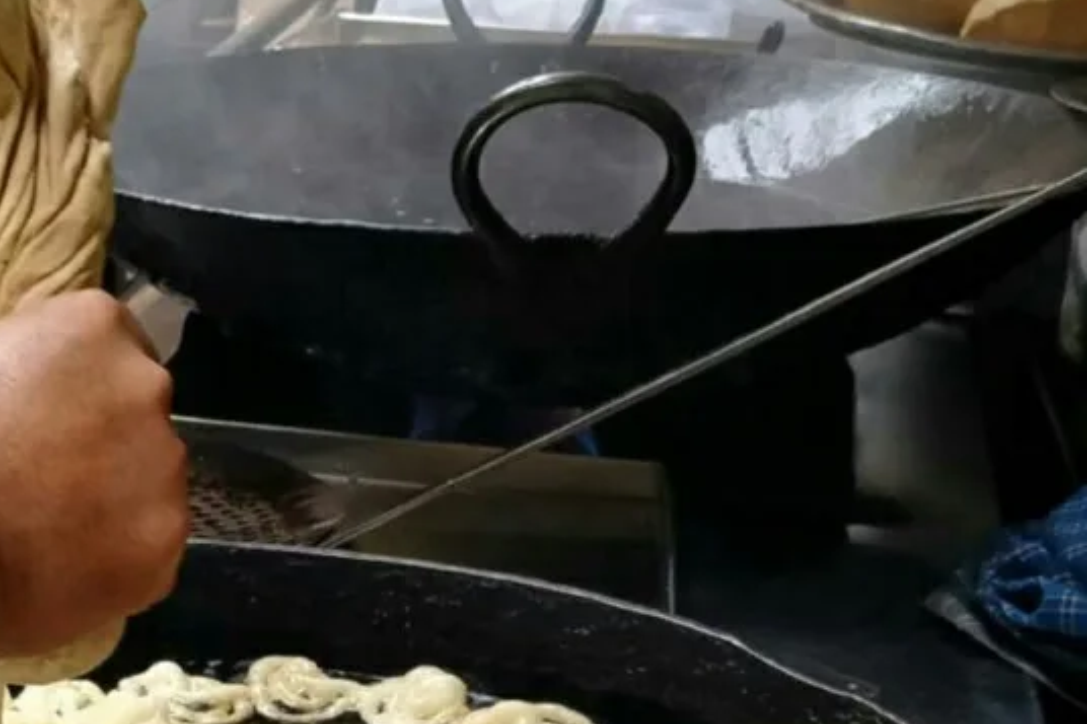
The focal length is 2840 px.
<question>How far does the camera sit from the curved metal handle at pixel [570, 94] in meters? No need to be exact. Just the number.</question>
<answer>1.3</answer>
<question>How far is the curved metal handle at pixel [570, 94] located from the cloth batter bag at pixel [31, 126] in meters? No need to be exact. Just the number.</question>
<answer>0.3</answer>
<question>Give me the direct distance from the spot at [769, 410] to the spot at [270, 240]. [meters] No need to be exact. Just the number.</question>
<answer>0.3</answer>
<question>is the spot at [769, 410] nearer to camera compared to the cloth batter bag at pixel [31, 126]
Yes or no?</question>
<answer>No</answer>
